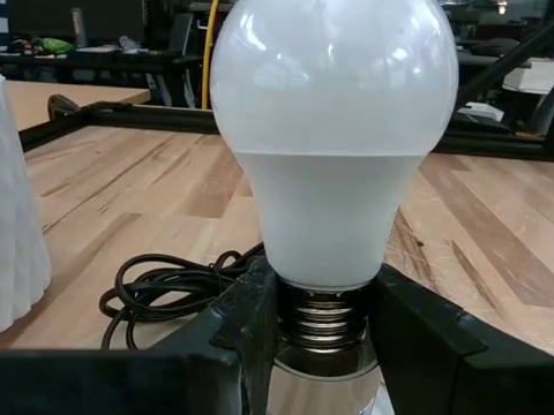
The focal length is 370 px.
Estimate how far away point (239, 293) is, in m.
0.080
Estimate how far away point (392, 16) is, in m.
0.066
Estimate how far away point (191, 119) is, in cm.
59.1
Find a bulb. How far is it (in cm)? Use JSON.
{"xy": [334, 85], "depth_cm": 6.6}
